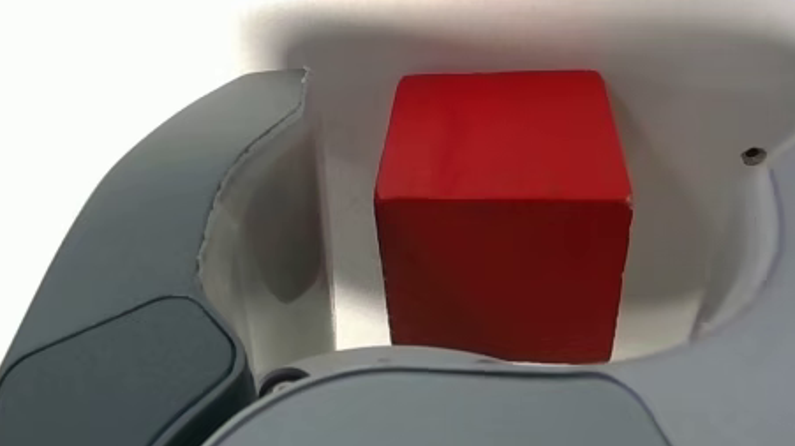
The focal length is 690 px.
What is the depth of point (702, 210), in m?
0.146
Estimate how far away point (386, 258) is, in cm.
11.5
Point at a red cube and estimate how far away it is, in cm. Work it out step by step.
Pixel: (501, 193)
Opposite edges: (376, 216), (630, 216)
Span in the image = 630 - 376 = 254 px
True span: about 3.8 cm
Distance = focal length * true span / span in the image = 690 * 3.8 / 254 = 10.3 cm
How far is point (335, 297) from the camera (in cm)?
18.2
